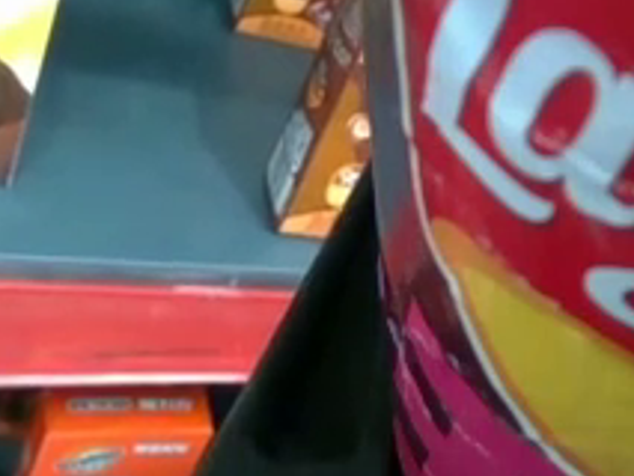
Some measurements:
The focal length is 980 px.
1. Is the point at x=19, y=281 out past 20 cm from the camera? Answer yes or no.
yes
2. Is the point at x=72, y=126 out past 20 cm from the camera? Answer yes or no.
yes
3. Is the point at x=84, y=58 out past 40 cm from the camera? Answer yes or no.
yes
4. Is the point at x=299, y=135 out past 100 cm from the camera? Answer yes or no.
no
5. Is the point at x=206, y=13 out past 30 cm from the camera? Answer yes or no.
yes
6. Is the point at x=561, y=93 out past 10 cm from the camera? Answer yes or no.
no
